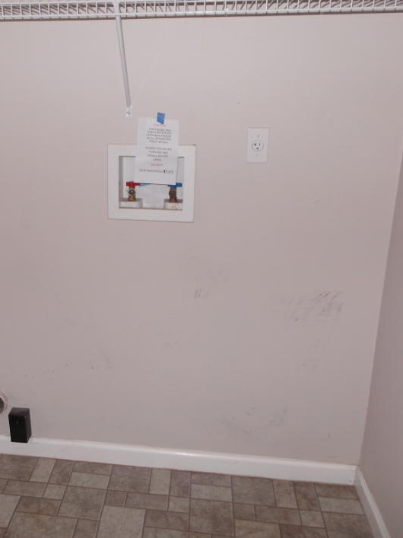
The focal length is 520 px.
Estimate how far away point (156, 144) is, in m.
1.759
